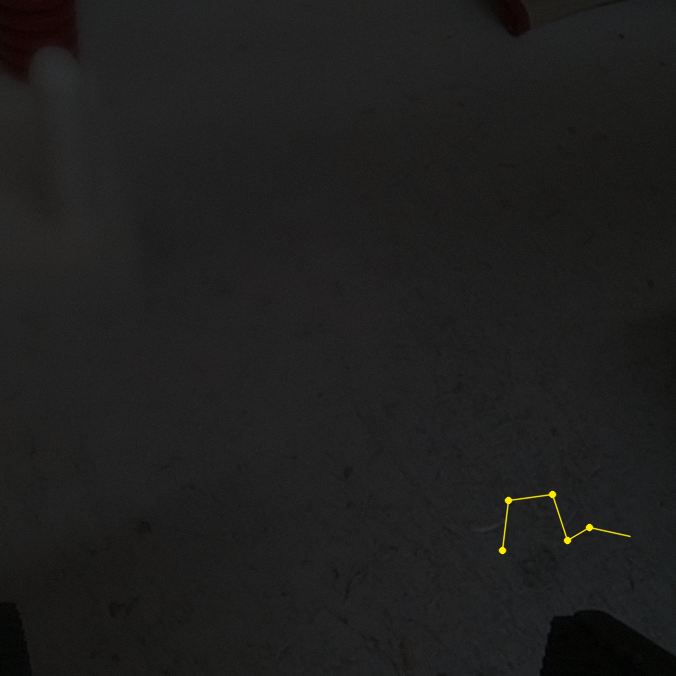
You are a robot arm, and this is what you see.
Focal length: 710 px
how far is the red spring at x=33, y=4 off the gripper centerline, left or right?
To be in line with the red spring at x=33, y=4, the fingertips should slide 0.089 m left.

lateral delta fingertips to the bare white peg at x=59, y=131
The sideways correction needed to align the end effector with the bare white peg at x=59, y=131 is 0.066 m left.

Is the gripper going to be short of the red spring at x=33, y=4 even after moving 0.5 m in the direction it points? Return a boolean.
false

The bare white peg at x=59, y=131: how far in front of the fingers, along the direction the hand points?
Along where the gripper points, the separation between its tips and the bare white peg at x=59, y=131 is 0.138 m.

